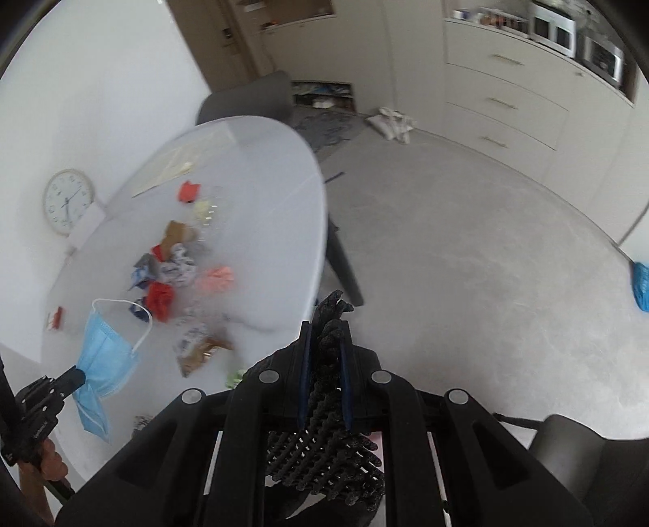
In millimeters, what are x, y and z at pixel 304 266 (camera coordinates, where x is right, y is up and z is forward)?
(-28, 1, 350)

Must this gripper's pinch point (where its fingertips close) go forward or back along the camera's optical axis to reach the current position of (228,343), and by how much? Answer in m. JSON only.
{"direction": "forward", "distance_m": 0.186}

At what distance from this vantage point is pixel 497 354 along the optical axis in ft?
2.754

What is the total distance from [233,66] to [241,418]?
315.7cm

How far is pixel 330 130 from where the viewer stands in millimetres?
1858

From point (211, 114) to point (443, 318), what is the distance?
129.1cm

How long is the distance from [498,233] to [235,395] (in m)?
1.436

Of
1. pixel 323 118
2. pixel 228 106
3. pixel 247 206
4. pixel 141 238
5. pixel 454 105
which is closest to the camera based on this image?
pixel 247 206

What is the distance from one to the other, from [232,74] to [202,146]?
7.733 feet

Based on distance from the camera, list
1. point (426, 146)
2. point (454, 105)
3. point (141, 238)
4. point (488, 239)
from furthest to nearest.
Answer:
point (426, 146) → point (454, 105) → point (488, 239) → point (141, 238)

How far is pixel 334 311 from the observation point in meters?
0.120

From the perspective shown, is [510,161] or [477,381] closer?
[477,381]

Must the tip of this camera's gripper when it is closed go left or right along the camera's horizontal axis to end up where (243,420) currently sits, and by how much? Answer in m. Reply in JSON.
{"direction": "left", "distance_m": 0.022}

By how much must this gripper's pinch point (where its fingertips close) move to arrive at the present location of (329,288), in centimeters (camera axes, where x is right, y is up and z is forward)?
(2.6, -6.1, 103.6)

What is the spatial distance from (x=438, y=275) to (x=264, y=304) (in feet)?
3.171

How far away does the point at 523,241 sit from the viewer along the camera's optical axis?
1.044 m

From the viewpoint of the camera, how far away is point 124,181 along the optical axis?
0.740 metres

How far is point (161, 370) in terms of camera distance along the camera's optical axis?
315mm

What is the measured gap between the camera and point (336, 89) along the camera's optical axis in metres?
1.791

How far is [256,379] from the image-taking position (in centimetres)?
7.3

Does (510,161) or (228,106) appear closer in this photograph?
(228,106)

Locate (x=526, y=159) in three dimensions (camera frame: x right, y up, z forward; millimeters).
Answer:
(1310, 697, 1111)

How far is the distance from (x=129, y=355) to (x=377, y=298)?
96.4 cm

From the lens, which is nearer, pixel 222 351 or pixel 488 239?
pixel 222 351

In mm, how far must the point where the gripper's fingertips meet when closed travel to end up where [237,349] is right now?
227

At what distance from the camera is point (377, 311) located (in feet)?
3.508

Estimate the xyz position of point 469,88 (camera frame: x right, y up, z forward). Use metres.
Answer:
(0.891, 1.093, 1.039)
